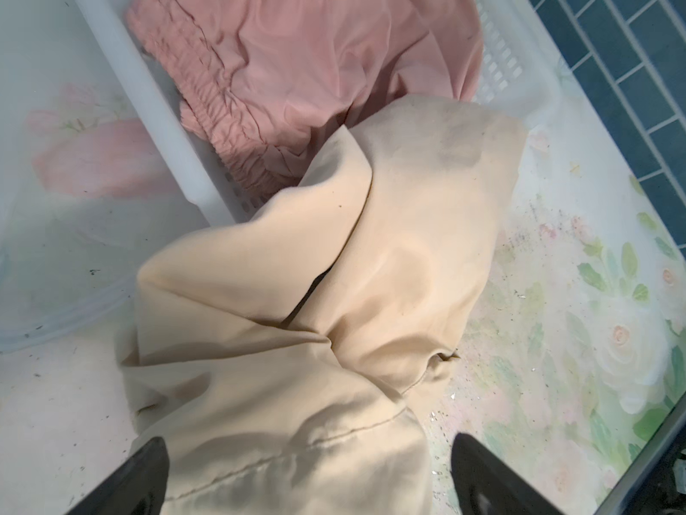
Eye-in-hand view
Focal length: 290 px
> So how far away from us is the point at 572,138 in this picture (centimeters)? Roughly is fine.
The depth is 52 centimeters.
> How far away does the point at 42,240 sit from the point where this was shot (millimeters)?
Maybe 207 millimeters.
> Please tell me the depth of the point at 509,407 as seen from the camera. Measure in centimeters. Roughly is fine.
About 34 centimeters from the camera.
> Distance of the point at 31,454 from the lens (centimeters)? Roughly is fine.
17 centimeters.
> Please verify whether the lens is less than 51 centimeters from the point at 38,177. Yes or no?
yes
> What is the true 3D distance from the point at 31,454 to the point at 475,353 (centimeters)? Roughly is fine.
It's about 41 centimeters.
